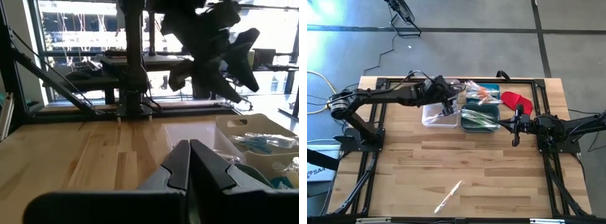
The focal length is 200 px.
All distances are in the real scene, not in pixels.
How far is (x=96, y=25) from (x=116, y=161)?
322.3 centimetres

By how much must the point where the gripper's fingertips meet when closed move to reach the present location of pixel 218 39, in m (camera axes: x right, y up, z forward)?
(0.087, 0.134, 0.202)

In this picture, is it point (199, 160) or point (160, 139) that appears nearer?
point (199, 160)

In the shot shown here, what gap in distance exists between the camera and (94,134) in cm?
61.0

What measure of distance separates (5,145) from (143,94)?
16.02 inches

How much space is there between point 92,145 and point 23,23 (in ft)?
10.584

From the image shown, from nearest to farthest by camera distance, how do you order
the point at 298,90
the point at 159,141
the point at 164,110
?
1. the point at 159,141
2. the point at 164,110
3. the point at 298,90

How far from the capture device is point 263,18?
3.213m

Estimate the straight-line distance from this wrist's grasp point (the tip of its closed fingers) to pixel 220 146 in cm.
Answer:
36.5

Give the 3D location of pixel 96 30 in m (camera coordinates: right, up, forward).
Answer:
(-0.826, 1.279, 3.264)

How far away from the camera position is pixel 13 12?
295.5cm

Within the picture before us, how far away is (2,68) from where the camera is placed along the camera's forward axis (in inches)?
24.70

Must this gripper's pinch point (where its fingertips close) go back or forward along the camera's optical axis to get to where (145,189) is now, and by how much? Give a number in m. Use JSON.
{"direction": "back", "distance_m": 0.050}

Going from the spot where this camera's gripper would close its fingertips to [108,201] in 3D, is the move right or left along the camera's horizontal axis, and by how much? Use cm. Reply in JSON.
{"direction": "left", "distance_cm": 3.0}

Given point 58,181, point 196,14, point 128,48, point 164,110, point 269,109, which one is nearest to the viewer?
point 196,14

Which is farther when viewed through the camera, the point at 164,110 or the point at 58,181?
the point at 164,110

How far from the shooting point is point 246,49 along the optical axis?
31.7 centimetres

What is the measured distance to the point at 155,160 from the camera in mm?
467

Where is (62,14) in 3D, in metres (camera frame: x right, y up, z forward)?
(-1.313, 1.476, 3.189)

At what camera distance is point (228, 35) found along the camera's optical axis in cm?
31.6

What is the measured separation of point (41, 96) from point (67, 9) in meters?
1.392

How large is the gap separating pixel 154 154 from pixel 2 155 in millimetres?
359

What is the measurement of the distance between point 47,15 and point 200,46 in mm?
3548

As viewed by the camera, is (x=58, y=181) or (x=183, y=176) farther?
(x=58, y=181)

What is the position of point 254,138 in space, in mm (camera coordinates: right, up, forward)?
(230, -58, 416)

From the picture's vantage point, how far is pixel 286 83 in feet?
11.500

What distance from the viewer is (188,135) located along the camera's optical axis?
492 millimetres
